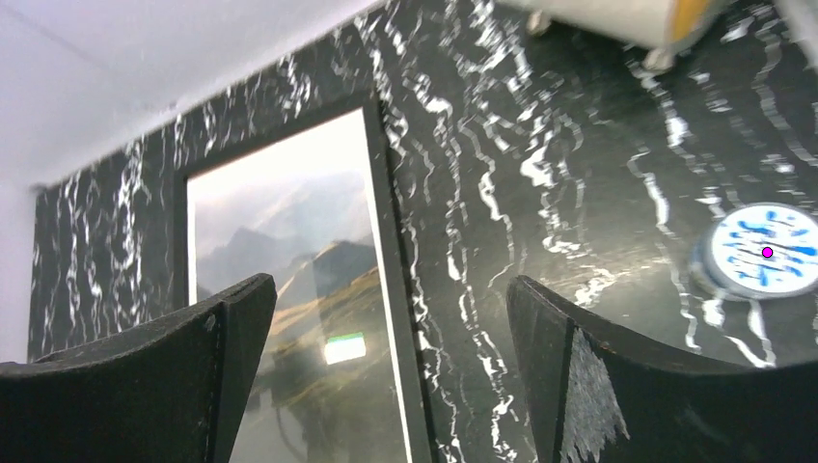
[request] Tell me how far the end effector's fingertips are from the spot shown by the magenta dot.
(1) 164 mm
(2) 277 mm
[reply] 2
